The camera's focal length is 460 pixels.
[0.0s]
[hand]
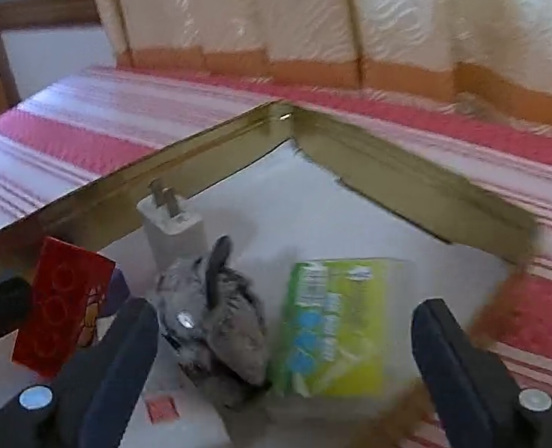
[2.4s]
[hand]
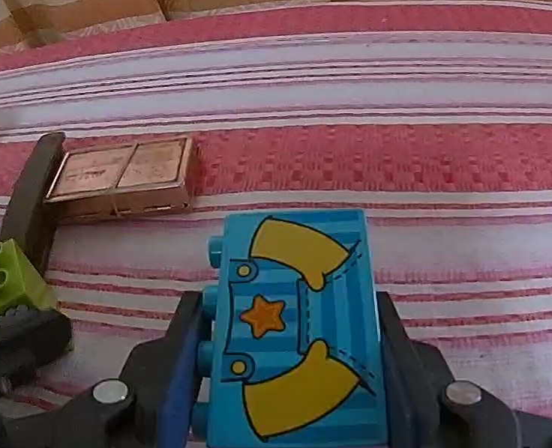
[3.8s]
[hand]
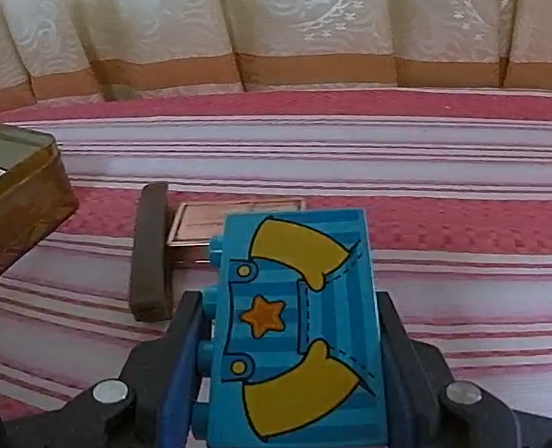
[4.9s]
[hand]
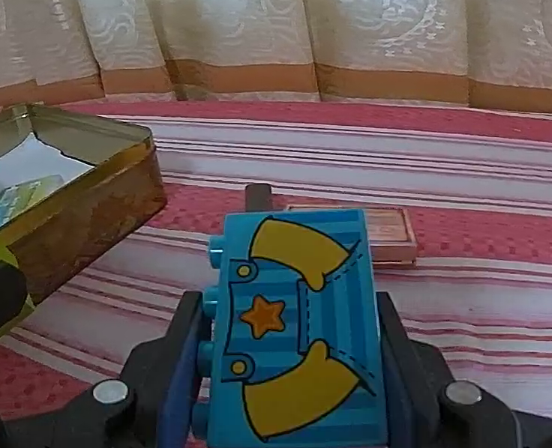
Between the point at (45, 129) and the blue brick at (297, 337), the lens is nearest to the blue brick at (297, 337).
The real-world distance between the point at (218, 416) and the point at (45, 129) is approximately 14.5 inches.
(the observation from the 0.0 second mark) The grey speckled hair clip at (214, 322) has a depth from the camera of 6.3 inches.
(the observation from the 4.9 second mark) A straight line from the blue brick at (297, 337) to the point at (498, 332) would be 5.5 inches long.
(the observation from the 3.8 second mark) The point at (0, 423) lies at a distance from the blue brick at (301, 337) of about 2.6 inches.
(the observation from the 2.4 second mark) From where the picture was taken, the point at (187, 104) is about 10.7 inches away.
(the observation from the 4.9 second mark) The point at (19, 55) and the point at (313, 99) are 14.4 inches apart.
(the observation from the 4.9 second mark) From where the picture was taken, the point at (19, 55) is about 18.8 inches away.
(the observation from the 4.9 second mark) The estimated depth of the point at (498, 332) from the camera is 7.7 inches.
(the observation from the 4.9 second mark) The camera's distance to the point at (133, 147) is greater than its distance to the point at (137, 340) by 2.3 inches.
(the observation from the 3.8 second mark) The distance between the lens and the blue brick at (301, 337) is 4.0 inches.
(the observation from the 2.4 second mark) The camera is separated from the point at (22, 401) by 5.7 inches.
